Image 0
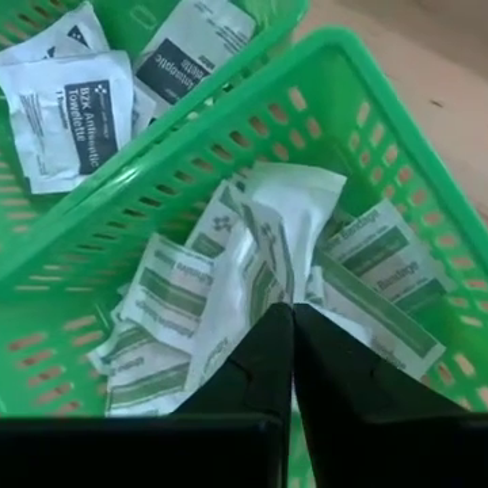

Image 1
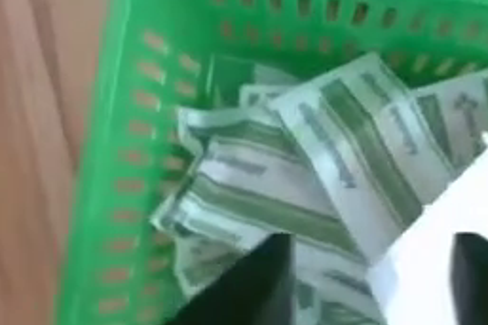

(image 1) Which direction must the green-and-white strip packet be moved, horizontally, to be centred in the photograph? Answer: Left
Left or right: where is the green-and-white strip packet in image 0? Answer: Right
